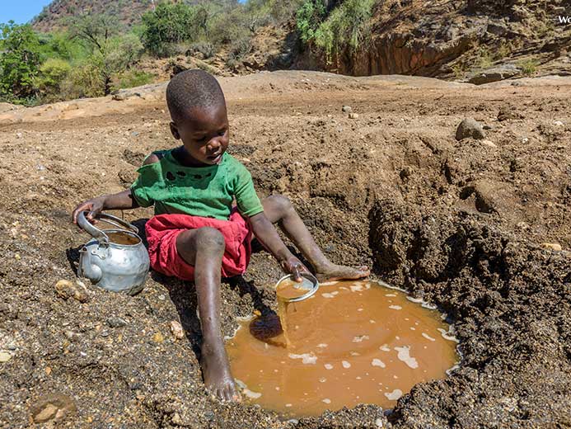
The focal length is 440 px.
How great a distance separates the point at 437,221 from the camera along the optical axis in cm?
272

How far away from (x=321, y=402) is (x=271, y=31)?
1892cm

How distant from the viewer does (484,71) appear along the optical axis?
30.2 ft

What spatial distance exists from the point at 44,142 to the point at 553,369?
165 inches

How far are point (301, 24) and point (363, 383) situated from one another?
16328 millimetres

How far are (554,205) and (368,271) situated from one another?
1.19m

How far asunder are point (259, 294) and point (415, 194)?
4.31ft

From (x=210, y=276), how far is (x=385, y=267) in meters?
1.34

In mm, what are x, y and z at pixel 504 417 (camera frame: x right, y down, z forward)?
(689, 639, 1342)

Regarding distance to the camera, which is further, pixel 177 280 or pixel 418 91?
pixel 418 91

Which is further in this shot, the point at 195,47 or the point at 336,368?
the point at 195,47

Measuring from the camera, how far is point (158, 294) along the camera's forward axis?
2.23 meters

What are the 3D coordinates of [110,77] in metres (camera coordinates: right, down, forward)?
(-6.92, -5.45, 17.61)

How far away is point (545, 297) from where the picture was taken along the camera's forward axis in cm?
199

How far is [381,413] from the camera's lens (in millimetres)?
1556

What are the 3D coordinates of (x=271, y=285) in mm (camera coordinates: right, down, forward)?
(-83, 433, 2648)

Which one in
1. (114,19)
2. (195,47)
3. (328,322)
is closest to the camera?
(328,322)

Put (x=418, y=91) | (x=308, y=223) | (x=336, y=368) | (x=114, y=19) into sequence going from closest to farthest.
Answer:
1. (x=336, y=368)
2. (x=308, y=223)
3. (x=418, y=91)
4. (x=114, y=19)

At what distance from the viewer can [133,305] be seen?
2044 millimetres

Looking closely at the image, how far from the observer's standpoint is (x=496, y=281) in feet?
7.43

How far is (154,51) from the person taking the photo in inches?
885

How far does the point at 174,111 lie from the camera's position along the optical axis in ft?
6.61

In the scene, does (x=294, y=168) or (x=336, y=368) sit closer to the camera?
(x=336, y=368)
